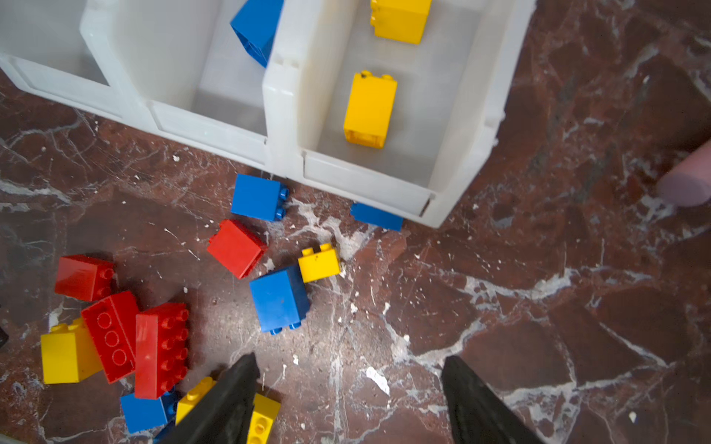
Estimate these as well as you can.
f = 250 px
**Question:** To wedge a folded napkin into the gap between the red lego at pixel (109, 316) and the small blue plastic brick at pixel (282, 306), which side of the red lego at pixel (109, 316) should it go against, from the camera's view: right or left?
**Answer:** Right.

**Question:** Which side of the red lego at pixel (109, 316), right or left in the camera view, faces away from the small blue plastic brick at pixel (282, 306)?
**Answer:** Left.

